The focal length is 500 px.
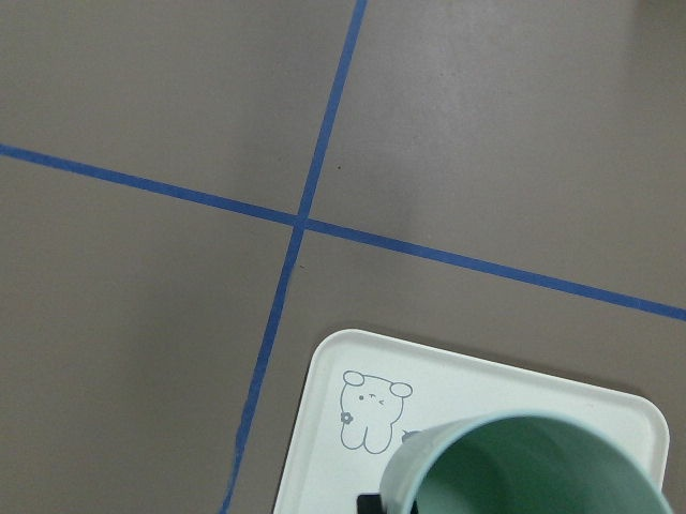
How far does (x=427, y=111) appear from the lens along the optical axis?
45.4 cm

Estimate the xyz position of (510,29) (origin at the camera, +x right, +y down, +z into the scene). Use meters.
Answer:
(0.159, -0.213, 0.465)

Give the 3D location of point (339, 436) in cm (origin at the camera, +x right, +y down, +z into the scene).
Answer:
(-0.2, 15.1, 41.5)

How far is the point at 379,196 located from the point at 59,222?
28.3cm

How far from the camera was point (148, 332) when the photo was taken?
0.425 m

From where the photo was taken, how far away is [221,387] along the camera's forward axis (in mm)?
421

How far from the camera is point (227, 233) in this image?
437mm

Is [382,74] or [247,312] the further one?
[382,74]

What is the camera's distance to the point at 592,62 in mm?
463

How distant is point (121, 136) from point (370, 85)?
22.9 centimetres

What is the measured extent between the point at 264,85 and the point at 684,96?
391 millimetres

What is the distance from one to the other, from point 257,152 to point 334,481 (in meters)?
0.291

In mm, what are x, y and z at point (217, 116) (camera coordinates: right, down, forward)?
(-113, -127, 449)

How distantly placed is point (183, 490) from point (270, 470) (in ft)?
0.240

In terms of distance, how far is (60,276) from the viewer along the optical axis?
16.86 inches

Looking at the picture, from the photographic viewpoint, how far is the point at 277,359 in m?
0.426

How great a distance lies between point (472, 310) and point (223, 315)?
0.216 meters

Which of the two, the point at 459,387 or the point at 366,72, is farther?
the point at 366,72

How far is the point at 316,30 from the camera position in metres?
0.461

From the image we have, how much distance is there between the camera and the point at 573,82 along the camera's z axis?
460 mm

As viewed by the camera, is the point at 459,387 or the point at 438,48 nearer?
the point at 459,387
